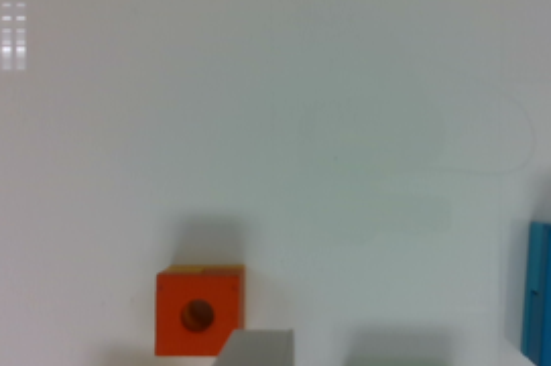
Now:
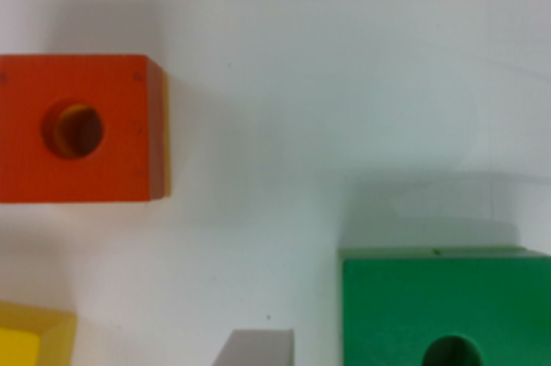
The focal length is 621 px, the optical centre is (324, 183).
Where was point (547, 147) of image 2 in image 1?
[473, 316]
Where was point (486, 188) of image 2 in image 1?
[435, 339]
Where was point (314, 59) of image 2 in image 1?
[332, 259]
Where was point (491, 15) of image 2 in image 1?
[440, 235]
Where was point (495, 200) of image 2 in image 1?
[440, 347]
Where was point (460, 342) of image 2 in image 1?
out of view
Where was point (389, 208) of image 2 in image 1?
[375, 350]
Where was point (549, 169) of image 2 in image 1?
[474, 330]
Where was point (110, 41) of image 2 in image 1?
[212, 247]
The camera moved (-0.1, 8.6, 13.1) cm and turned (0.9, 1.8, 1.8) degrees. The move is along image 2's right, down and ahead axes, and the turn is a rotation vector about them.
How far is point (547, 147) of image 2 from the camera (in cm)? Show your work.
In image 1: (473, 316)
Lens distortion: small
Corrected for the turn = (473, 316) rotated by (-0.9, -1.8, -1.8) degrees = (457, 321)
Disparity in y = 321 - 147 = 174 px
Pixels from centre = 321 - 183 = 138 px
Depth = (focal length * move down - pixels from centre * move ahead) / disparity = (621 * 8.6 - 138 * 13.1) / 174 = (5340.6 - 1807.8) / 174 = 3532.8 / 174 = 20.3 cm
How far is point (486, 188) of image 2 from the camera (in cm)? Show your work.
In image 1: (435, 339)
Lens distortion: small
Corrected for the turn = (435, 339) rotated by (-0.9, -1.8, -1.8) degrees = (420, 345)
Disparity in y = 345 - 188 = 157 px
Pixels from centre = 345 - 183 = 162 px
Depth = (focal length * move down - pixels from centre * move ahead) / disparity = (621 * 8.6 - 162 * 13.1) / 157 = (5340.6 - 2122.2) / 157 = 3218.4 / 157 = 20.5 cm
